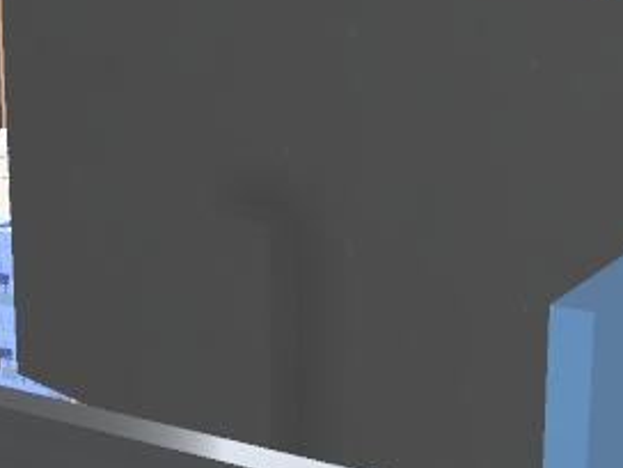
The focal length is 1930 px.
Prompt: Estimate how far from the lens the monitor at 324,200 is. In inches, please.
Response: 45.2 in

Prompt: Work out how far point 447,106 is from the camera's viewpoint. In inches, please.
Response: 41.8 in

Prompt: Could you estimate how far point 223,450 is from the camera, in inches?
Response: 30.3 in

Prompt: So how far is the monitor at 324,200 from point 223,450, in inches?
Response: 15.6 in

